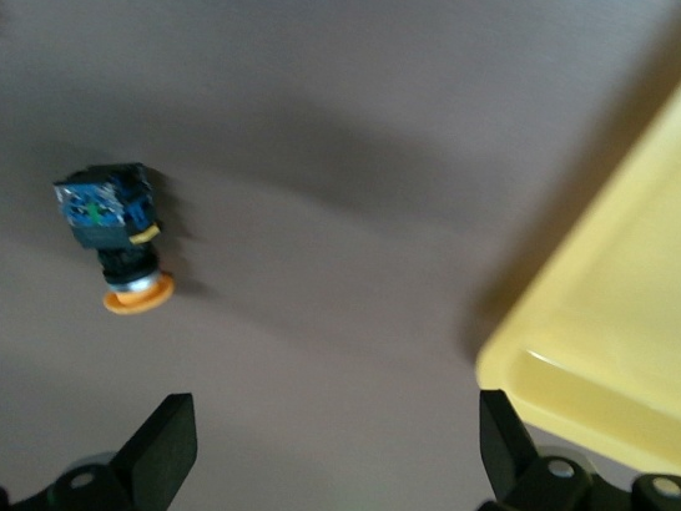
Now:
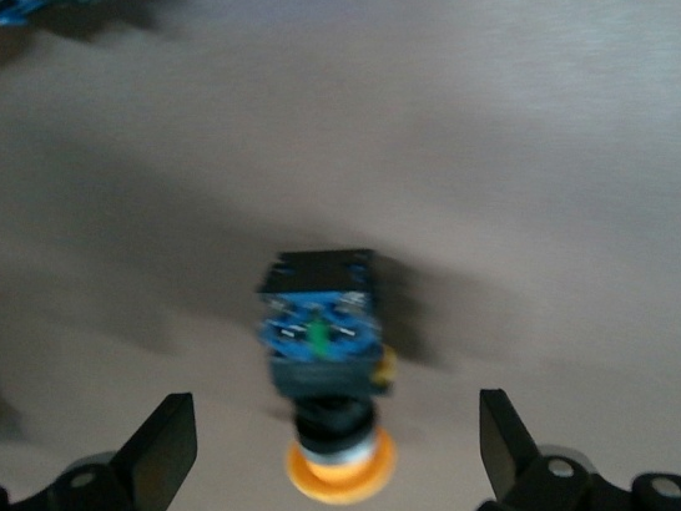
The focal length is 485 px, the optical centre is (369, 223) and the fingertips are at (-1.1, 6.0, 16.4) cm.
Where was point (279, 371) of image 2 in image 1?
[76, 232]
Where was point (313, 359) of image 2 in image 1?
[93, 225]
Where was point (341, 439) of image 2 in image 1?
[126, 275]
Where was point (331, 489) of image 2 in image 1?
[127, 306]
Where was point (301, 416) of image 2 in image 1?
[103, 262]
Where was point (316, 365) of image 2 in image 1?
[95, 229]
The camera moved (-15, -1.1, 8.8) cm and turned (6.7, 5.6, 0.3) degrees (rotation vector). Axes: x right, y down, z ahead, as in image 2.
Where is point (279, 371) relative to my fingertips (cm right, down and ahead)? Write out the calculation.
Same point in image 1: (76, 232)
Lens distortion: small
With the camera's turn undone = (76, 232) rotated by (-6.7, -5.6, -0.3) degrees = (4, 294)
Shift in x = 4 − 279 = -275 px
Pixels from centre = 4 − 369 = -365 px
Depth = (focal length × move right − pixels from centre × move ahead) ÷ shift = (485 × (-15) − (-365) × 8.8) ÷ (-275) = (-7275 − (-3212)) ÷ (-275) = -4063 ÷ (-275) = 14.8 cm
Right of the camera = (x − centre x) × depth ÷ focal length = (279 − 369) × 14.8 ÷ 485 = -2.7 cm
Down from the camera = (y − centre y) × depth ÷ focal length = (371 − 223) × 14.8 ÷ 485 = 4.5 cm
Offset = (right, down, depth) − fingertips = (-2.7, 4.5, 14.8) − (-1.1, 6.0, 16.4) = (-1.6, -1.5, -1.6) cm
Between the fingers? maybe
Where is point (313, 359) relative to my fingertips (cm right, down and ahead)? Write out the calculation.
Same point in image 1: (93, 225)
Lens distortion: small
With the camera's turn undone = (93, 225) rotated by (-6.7, -5.6, -0.3) degrees = (24, 286)
Shift in x = 24 − 313 = -289 px
Pixels from centre = 24 − 369 = -345 px
Depth = (focal length × move right − pixels from centre × move ahead) ÷ shift = (485 × (-15) − (-345) × 8.8) ÷ (-289) = (-7275 − (-3036)) ÷ (-289) = -4239 ÷ (-289) = 14.7 cm
Right of the camera = (x − centre x) × depth ÷ focal length = (313 − 369) × 14.7 ÷ 485 = -1.7 cm
Down from the camera = (y − centre y) × depth ÷ focal length = (359 − 223) × 14.7 ÷ 485 = 4.1 cm
Offset = (right, down, depth) − fingertips = (-1.7, 4.1, 14.7) − (-1.1, 6.0, 16.4) = (-0.6, -1.9, -1.7) cm
Between the fingers? no
